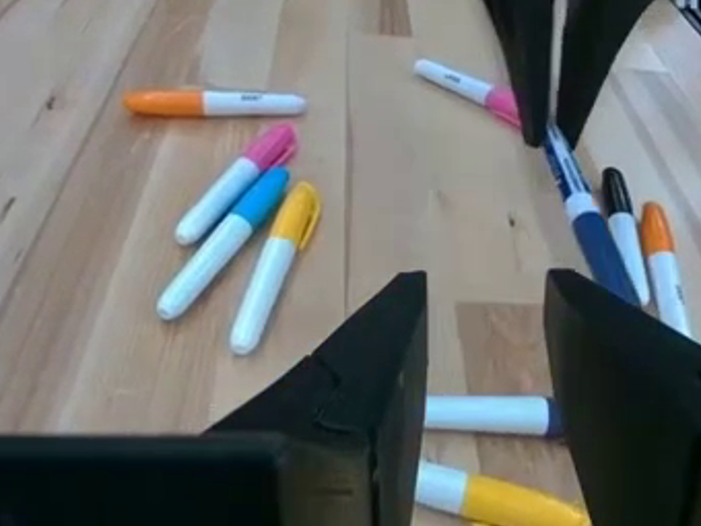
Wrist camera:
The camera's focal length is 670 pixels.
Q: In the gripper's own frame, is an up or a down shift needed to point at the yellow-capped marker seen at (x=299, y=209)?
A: Down.
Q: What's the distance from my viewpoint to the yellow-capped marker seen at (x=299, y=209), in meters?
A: Around 0.281 m.
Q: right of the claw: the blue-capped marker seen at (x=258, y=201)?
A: No.
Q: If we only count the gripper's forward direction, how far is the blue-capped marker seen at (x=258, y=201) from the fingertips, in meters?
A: Around 0.165 m.
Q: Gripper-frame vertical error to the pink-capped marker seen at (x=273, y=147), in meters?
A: Down: 0.034 m.
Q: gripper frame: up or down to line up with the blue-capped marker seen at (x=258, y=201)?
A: Down.
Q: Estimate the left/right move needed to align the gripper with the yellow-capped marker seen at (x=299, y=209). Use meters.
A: Left: 0.066 m.
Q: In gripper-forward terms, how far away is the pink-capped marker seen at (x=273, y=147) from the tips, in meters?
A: Around 0.204 m.
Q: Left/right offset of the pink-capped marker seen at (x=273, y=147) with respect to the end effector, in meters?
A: Left: 0.085 m.
